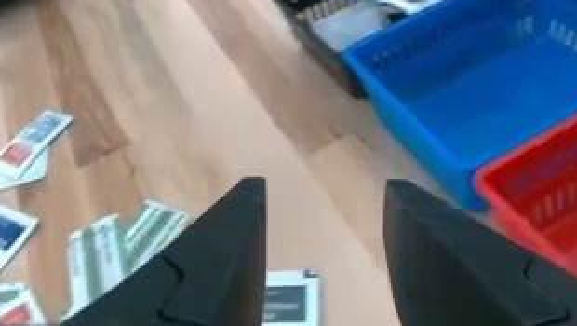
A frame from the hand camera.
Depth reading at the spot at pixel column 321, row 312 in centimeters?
30.6 centimeters.
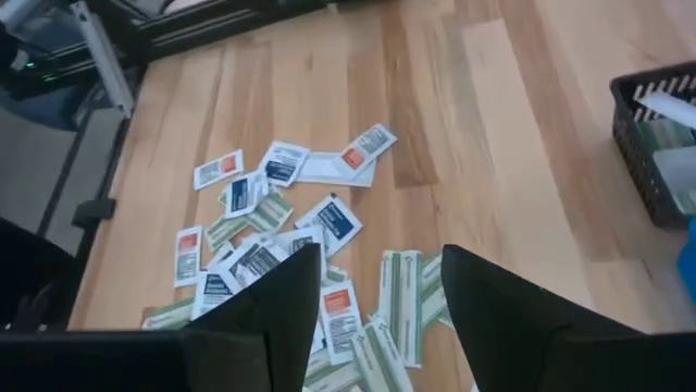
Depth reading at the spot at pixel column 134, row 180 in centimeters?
44.0 centimeters.
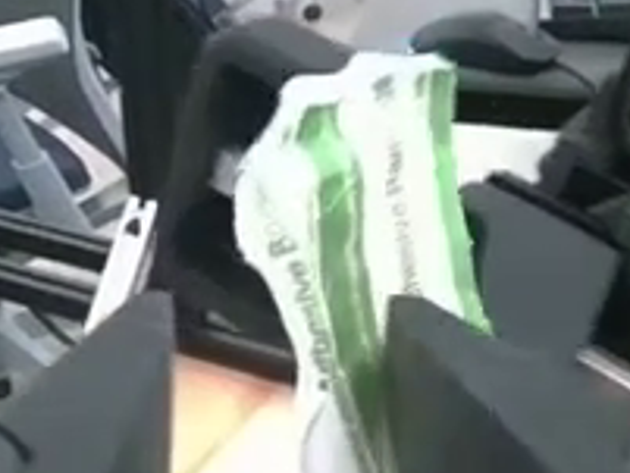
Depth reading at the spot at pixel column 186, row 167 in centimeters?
20.8 centimeters.
